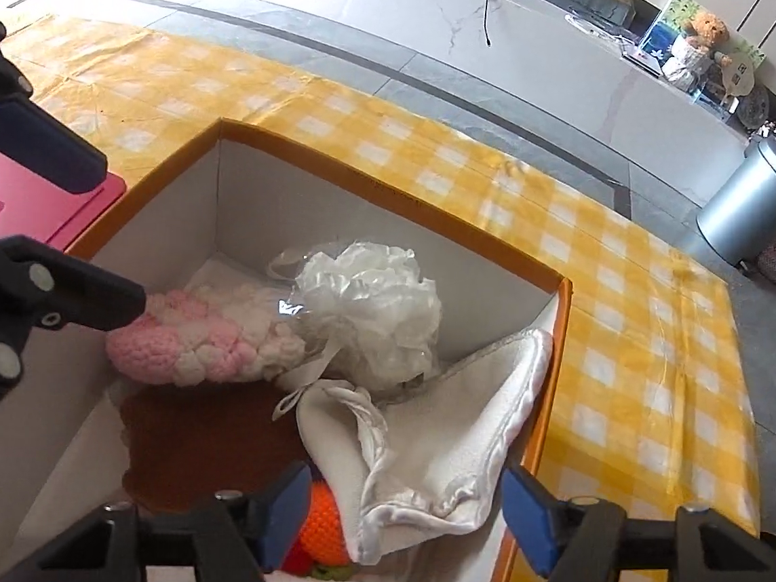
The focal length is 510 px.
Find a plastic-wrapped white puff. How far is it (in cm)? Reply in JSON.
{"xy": [376, 304], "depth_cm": 22.2}
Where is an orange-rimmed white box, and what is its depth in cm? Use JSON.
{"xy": [376, 215], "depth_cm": 25.9}
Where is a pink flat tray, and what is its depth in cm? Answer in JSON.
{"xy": [16, 196], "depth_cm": 17.4}
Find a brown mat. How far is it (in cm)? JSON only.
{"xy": [213, 440], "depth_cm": 23.2}
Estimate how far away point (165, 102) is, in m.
0.396
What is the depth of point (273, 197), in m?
0.272
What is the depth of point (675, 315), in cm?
44.9
